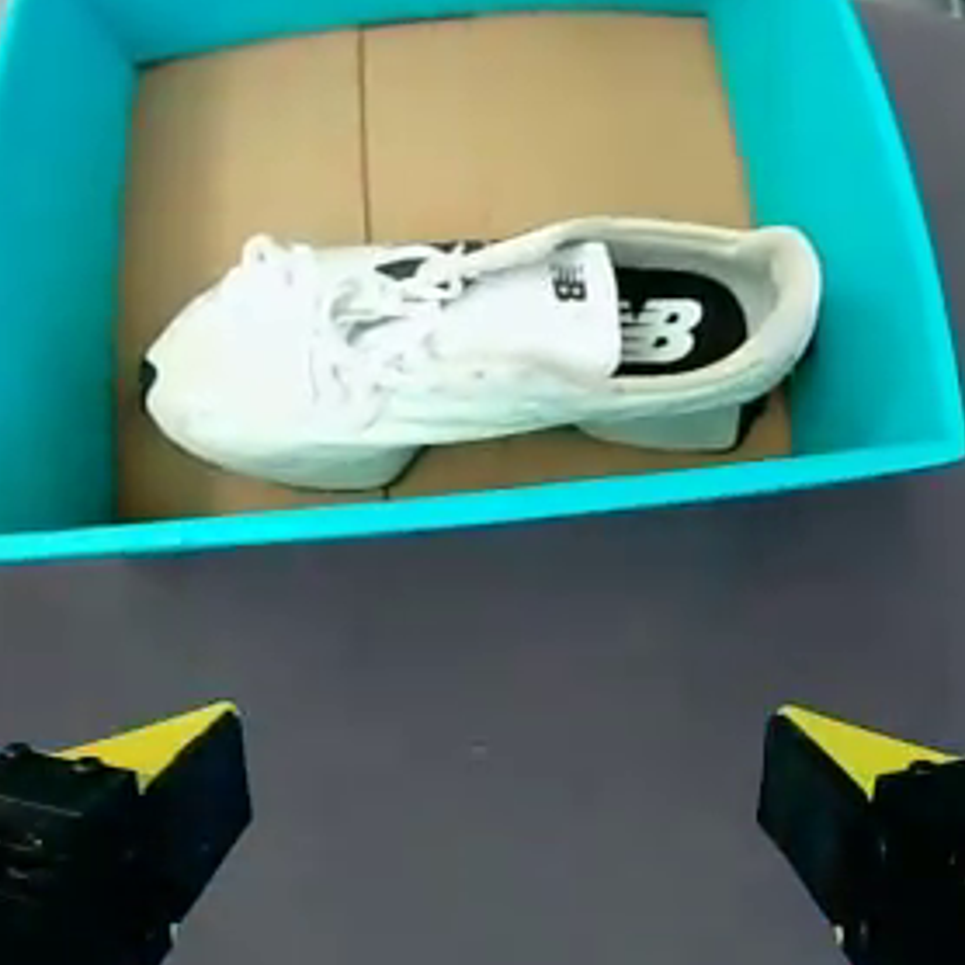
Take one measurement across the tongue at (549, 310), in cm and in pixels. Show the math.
Actual span ≈ 6.2 cm
Edges: (446, 310), (616, 310)
Apparent span = 616 - 446 = 170 px
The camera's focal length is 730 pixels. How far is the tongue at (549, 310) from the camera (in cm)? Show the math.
Depth = focal length × actual span / apparent span = 730 × 6.2 / 170 = 26.6 cm
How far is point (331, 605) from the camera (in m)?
0.35
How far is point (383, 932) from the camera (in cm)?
32.8
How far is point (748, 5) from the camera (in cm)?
32.6
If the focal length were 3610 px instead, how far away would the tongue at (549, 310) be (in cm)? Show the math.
Depth = focal length × actual span / apparent span = 3610 × 6.2 / 170 = 131.7 cm
